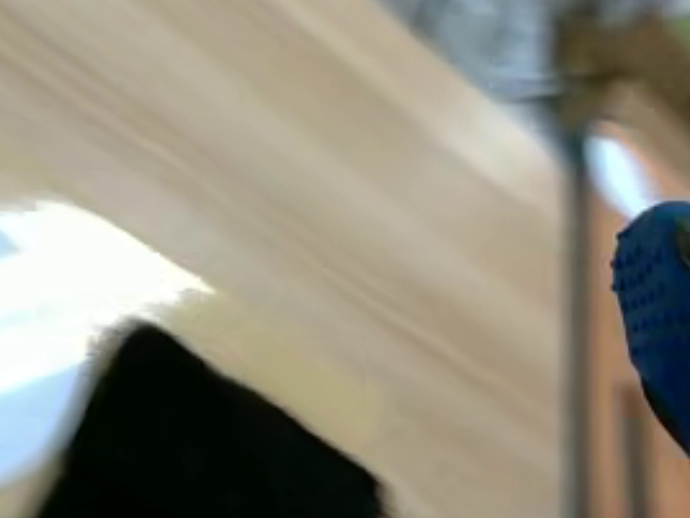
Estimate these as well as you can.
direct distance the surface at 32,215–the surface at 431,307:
0.30m.
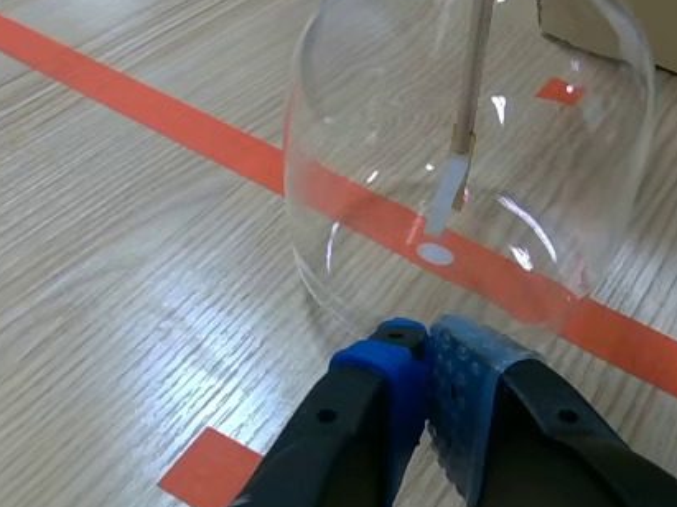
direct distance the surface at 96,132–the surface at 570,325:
0.19m.
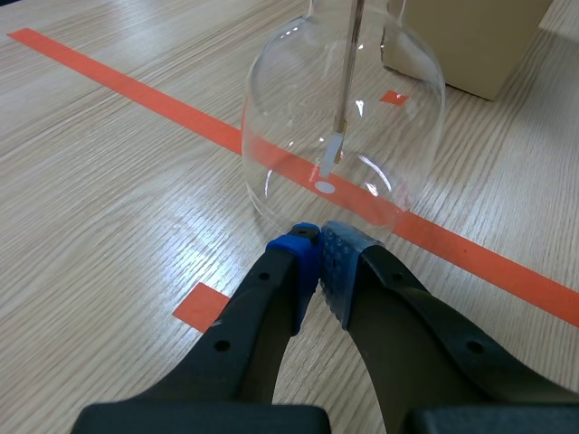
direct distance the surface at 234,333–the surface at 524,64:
0.37m.
